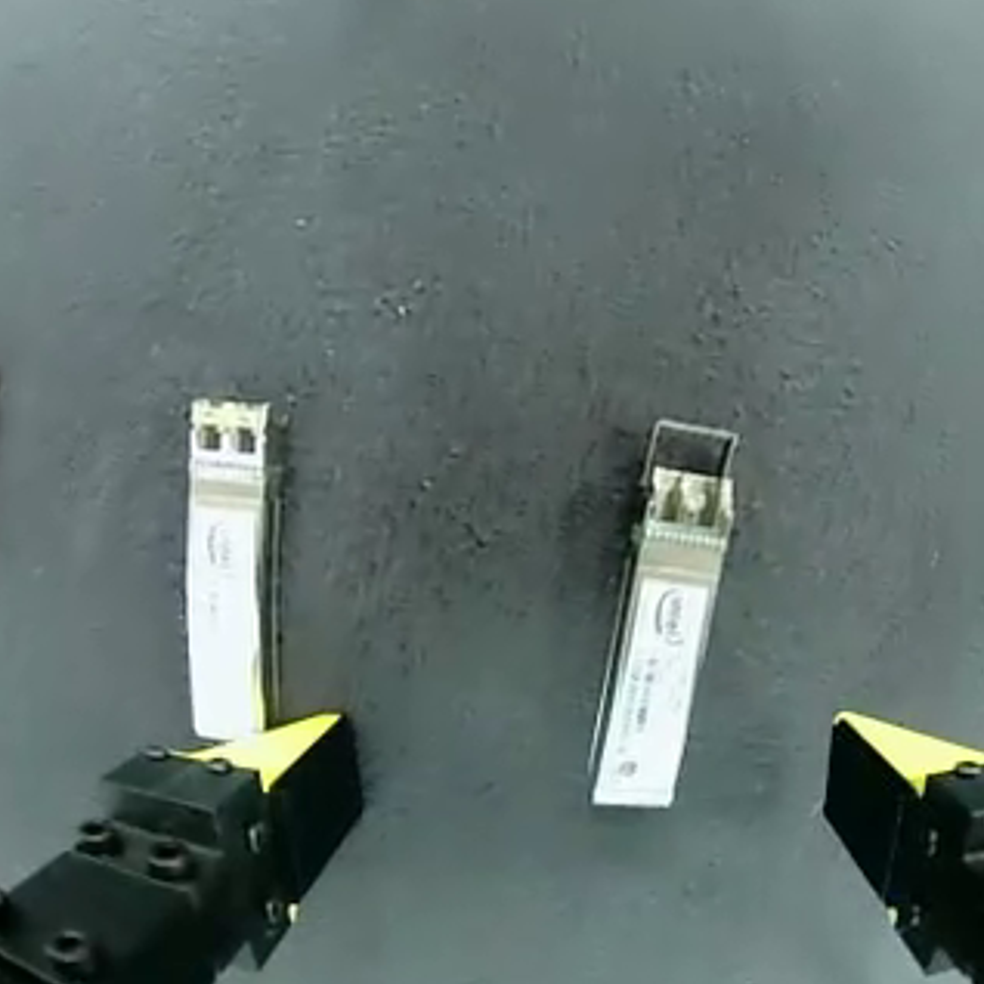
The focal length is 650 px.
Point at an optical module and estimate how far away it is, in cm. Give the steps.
Pixel: (657, 611)
Endpoints: (624, 611), (710, 627)
Size in pixels = √((710 - 624)² + (627 - 611)²) = 87 px
Physical size ≈ 1.4 cm
Distance = focal length × physical size / size in pixels = 650 × 1.4 / 87 = 10.5 cm
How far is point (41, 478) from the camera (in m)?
0.092
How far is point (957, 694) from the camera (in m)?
0.117
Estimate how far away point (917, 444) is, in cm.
11.6
